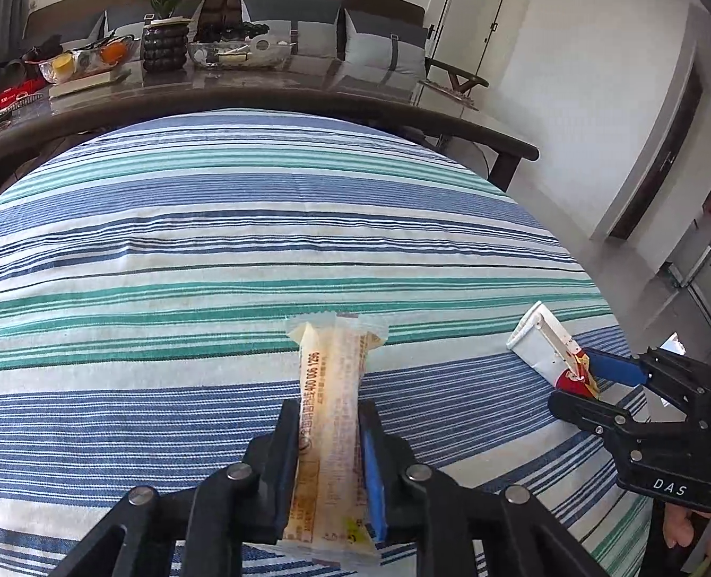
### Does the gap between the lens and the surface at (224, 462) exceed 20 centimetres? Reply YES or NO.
NO

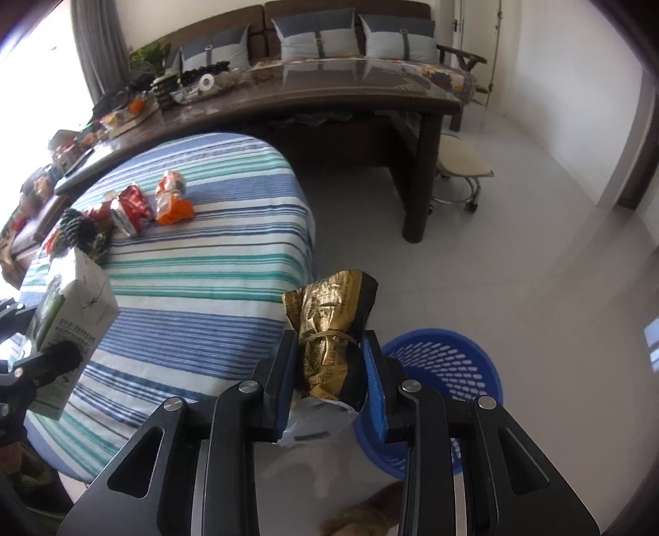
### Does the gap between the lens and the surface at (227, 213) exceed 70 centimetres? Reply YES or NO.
NO

